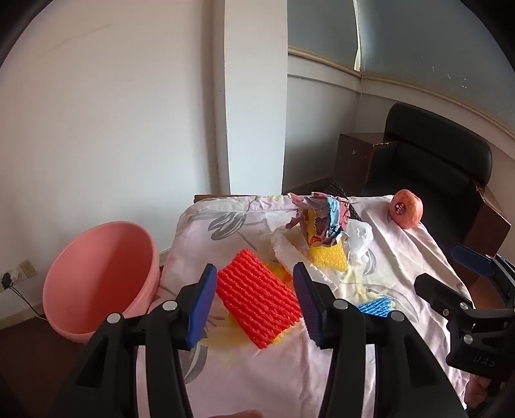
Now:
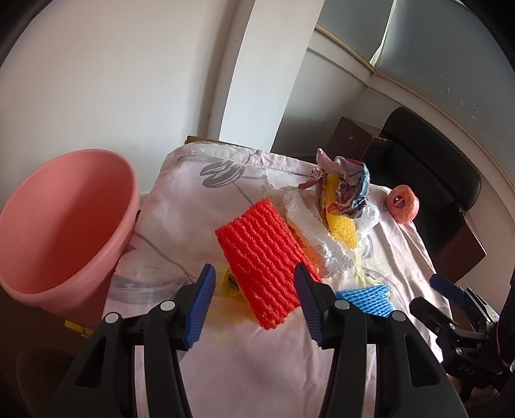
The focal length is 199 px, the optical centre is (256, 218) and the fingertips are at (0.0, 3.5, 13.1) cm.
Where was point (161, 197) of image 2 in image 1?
[176, 256]
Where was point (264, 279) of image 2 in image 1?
[248, 310]
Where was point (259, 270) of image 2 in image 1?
[243, 304]
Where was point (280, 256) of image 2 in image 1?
[261, 291]
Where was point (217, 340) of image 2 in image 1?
[225, 361]
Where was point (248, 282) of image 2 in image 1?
[237, 313]
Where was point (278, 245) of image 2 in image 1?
[257, 284]
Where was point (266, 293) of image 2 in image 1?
[252, 320]
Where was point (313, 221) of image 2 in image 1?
[297, 256]
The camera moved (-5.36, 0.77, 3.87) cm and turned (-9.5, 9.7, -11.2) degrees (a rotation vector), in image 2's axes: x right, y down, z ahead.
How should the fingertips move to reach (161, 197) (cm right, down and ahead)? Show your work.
Same point in image 1: (176, 256)
Lens distortion: small
Without the rotation = (176, 256) rotated by (9.5, -9.7, 11.2) degrees = (132, 204)
Shift in x = 132 - 161 = -29 px
Pixels from centre = 132 - 256 = -124 px
Depth = (focal length * move right - pixels from centre * move ahead) / shift = (199 * (-5.36) - (-124) * 3.87) / (-29) = (-1066.64 - (-479.88)) / (-29) = -586.76 / (-29) = 20.2 cm
Right of the camera: about -10.5 cm
Down from the camera: about -2.3 cm
From the fingertips = (right, down, depth) - fingertips = (-10.5, -2.3, 20.2) - (0.0, 3.5, 13.1) = (-10.5, -5.8, 7.1) cm
Between the fingers? no
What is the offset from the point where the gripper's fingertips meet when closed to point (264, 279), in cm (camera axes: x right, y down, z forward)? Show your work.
Same point in image 1: (248, 310)
Lens distortion: small
Without the rotation = (248, 310) rotated by (9.5, -9.7, 11.2) degrees = (201, 268)
Shift in x = 201 - 264 = -63 px
Pixels from centre = 201 - 256 = -55 px
Depth = (focal length * move right - pixels from centre * move ahead) / shift = (199 * (-5.36) - (-55) * 3.87) / (-63) = (-1066.64 - (-212.85)) / (-63) = -853.79 / (-63) = 13.6 cm
Right of the camera: about 0.5 cm
Down from the camera: about 4.4 cm
From the fingertips = (right, down, depth) - fingertips = (0.5, 4.4, 13.6) - (0.0, 3.5, 13.1) = (0.5, 0.9, 0.5) cm
Between the fingers? yes
